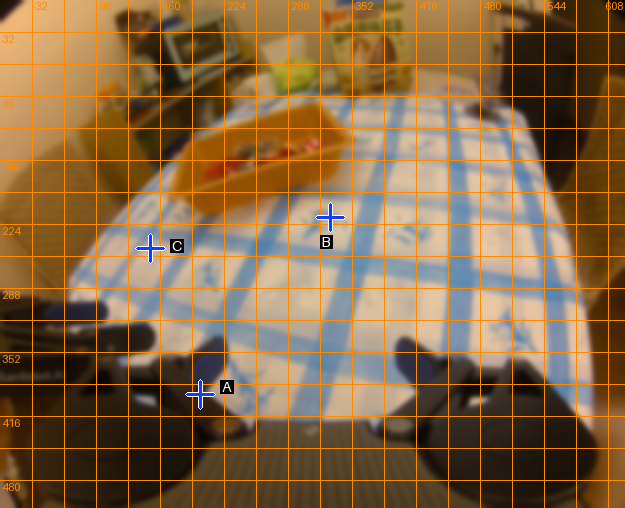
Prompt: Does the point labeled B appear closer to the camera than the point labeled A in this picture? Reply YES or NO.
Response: NO

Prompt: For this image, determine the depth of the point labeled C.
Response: roughly 16.3 inches

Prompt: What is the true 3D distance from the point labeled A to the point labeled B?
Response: roughly 12.9 inches

